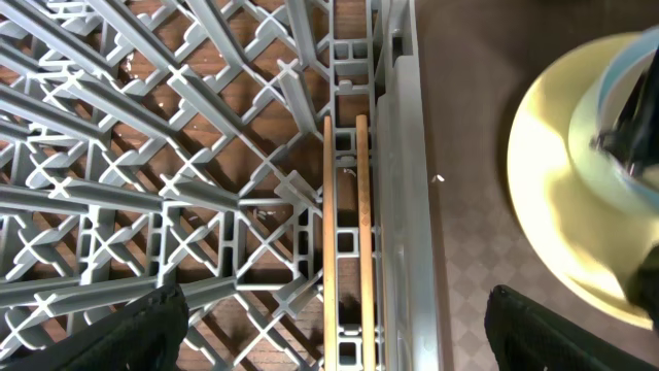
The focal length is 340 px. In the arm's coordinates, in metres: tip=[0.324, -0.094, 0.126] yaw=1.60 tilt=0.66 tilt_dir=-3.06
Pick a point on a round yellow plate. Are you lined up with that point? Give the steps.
Round yellow plate: at (591, 241)
Where the gripper would land if lowered straight down: (338, 277)
Offset right in the image ≈ 0.167 m
Offset up in the image ≈ 0.023 m
Image right, in the arm's axes = (cos(yaw), sin(yaw)) = (cos(1.60), sin(1.60)) = (-0.029, 1.000)
Image up, in the arm's axes = (-sin(yaw), cos(yaw)) = (-1.000, -0.029)
Move = offset right × image right + offset up × image up = 0.167 × (-0.029, 1.000) + 0.023 × (-1.000, -0.029) = (-0.028, 0.166) m
New position = tip + move = (0.324, -0.094) + (-0.028, 0.166) = (0.296, 0.072) m
Length of the move = √((-0.028)² + 0.166²) = 0.168 m
Lined up (within 0.02 m)? 0.168 ≥ 0.02, so no
